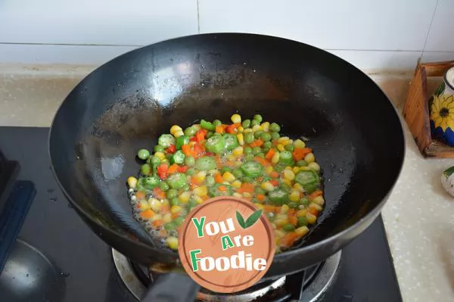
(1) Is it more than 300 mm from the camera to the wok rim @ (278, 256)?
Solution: Yep
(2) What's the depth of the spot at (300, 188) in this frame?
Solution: 773 mm
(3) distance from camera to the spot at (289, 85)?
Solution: 815 mm
